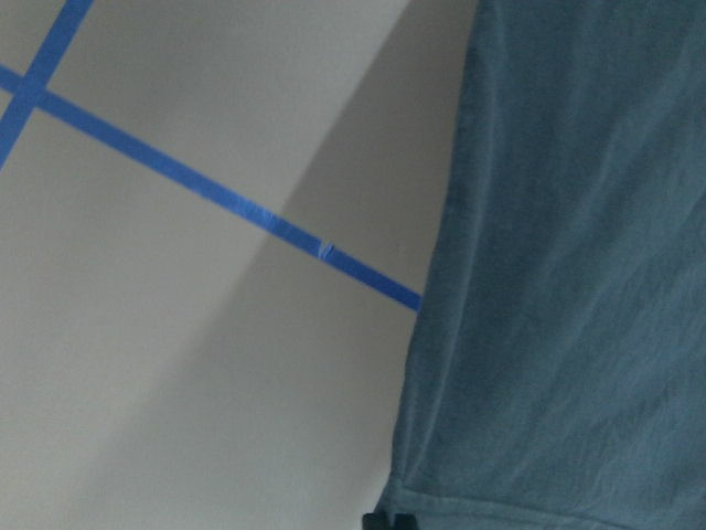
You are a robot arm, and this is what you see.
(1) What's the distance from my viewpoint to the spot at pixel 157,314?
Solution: 26.4 centimetres
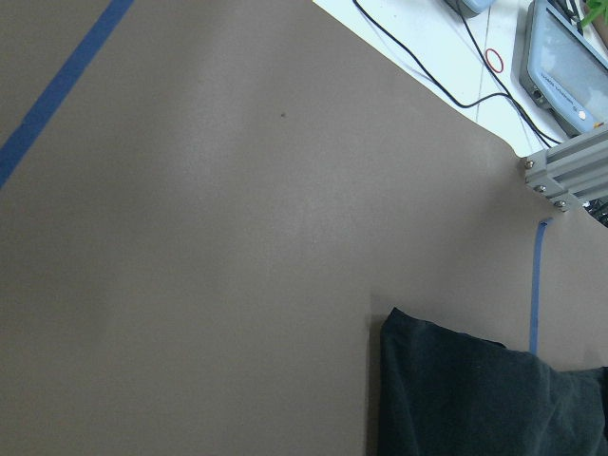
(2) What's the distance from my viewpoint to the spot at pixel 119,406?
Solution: 21.0 centimetres
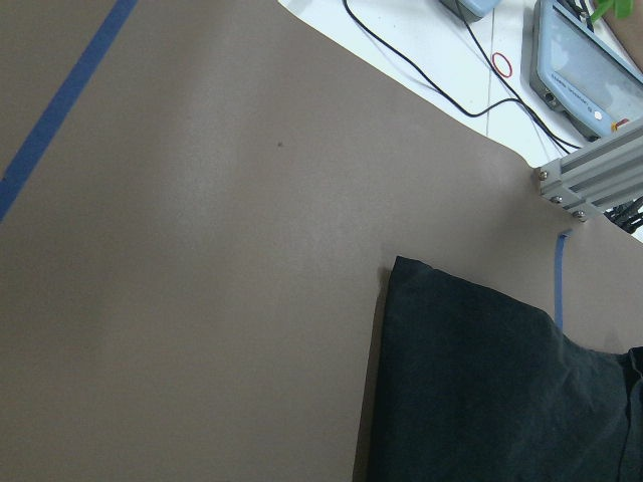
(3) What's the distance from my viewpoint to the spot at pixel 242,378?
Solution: 25.1 centimetres
